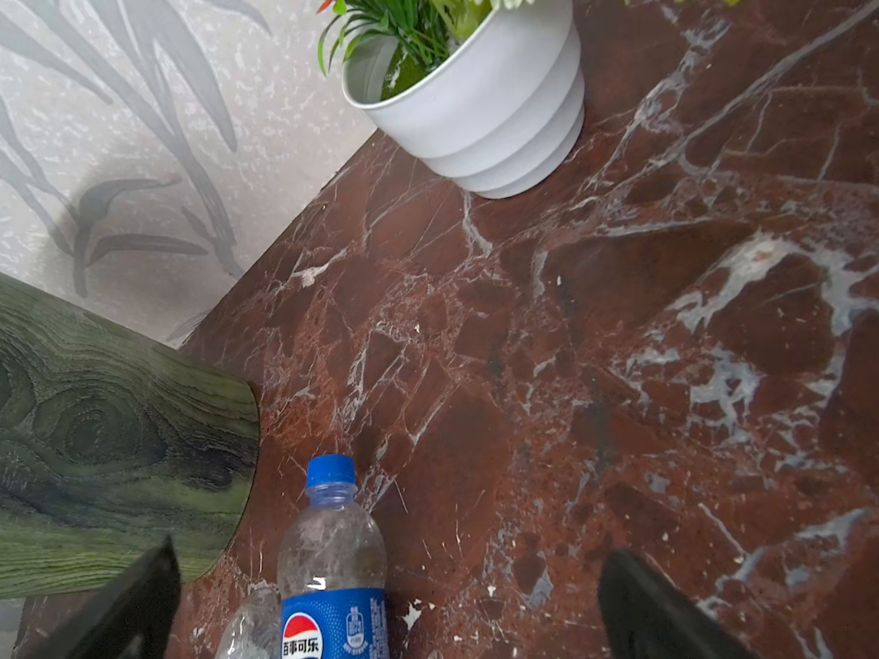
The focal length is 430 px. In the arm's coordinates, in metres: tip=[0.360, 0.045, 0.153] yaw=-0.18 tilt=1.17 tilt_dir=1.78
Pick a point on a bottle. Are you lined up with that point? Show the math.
Bottle: pixel (332, 551)
Where the gripper would land, going straight down: (599, 587)
Gap right in the image ~ -0.119 m
Gap up in the image ~ 0.017 m
Image right, in the arm's axes = (cos(yaw), sin(yaw)) = (cos(-0.18), sin(-0.18)) = (0.984, -0.179)
Image up, in the arm's axes = (-sin(yaw), cos(yaw)) = (0.179, 0.984)
Move = gap right * image right + gap up * image up = -0.119 * (0.984, -0.179) + 0.017 * (0.179, 0.984) = (-0.114, 0.038) m
New position = tip + move = (0.360, 0.045) + (-0.114, 0.038) = (0.246, 0.083) m
Distance to move = sqrt((-0.114)**2 + 0.038**2) = 0.120 m
Lined up (within 0.02 m)? 0.120 >= 0.02, so no
